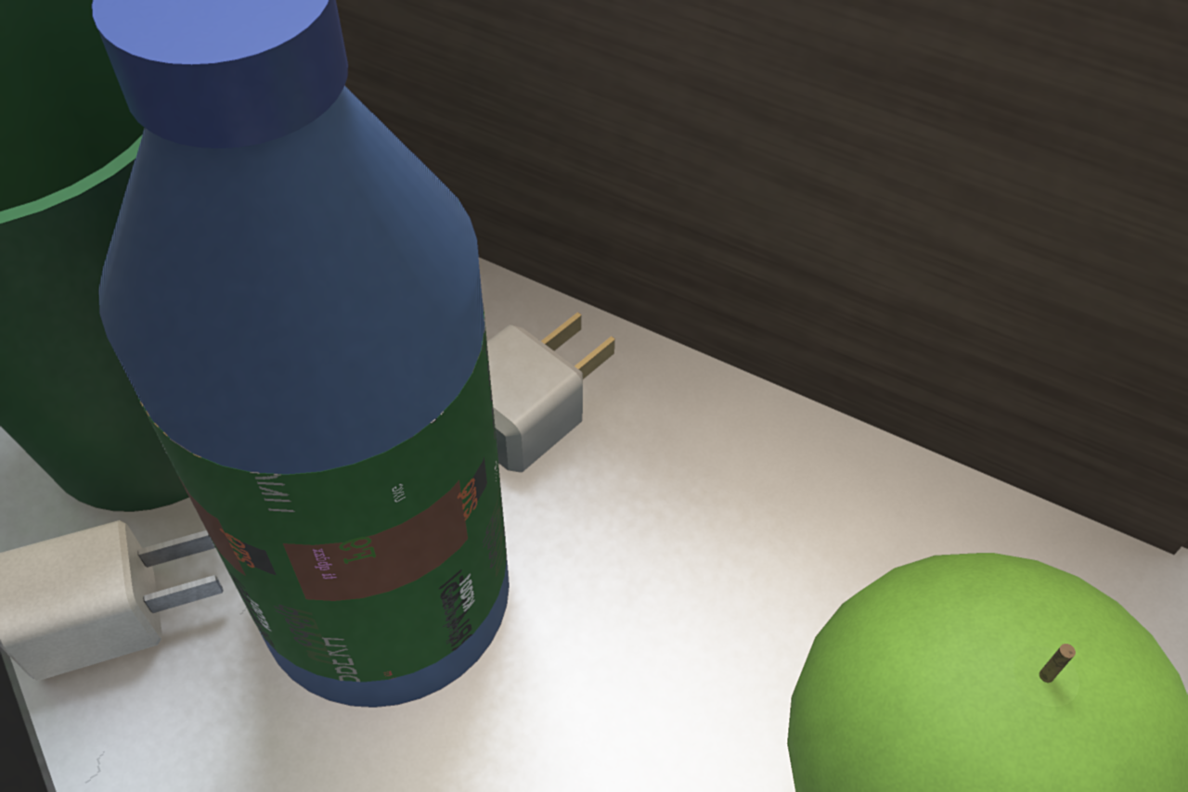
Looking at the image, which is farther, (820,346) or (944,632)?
(820,346)

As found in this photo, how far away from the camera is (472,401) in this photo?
195 millimetres

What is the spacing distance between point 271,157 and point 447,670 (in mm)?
141

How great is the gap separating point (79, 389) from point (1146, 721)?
0.709 feet

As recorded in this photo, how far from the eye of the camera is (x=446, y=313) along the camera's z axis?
0.570 feet

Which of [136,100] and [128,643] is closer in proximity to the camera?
[136,100]

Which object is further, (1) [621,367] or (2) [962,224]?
(1) [621,367]

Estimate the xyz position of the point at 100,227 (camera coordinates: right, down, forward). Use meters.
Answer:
(-0.091, -0.031, 0.206)

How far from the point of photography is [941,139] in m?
0.230

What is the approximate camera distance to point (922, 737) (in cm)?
18.8

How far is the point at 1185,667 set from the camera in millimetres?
265

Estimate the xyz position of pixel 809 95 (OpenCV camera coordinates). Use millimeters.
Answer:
(46, -65, 239)

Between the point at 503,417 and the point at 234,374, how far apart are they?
0.398 feet

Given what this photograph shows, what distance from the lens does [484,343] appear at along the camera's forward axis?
19.8 centimetres

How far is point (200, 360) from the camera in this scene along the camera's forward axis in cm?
16.2

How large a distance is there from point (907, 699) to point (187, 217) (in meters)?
0.140

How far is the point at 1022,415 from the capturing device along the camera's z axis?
0.902 feet
